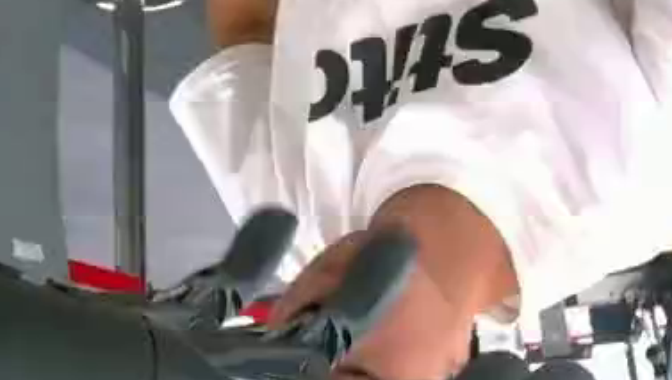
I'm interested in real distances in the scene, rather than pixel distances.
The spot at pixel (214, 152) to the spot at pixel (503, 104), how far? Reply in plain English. approx 313mm
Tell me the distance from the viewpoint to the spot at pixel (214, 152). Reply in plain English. I'd say 811mm.
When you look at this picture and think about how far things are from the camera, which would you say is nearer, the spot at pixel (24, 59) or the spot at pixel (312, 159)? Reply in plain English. Closer: the spot at pixel (312, 159)
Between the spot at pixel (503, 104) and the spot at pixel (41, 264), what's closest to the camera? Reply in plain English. The spot at pixel (503, 104) is the nearer one.
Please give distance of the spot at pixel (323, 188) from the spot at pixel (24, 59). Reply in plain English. Estimated: 800mm.
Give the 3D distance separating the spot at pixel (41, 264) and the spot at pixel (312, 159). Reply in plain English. approx 697mm
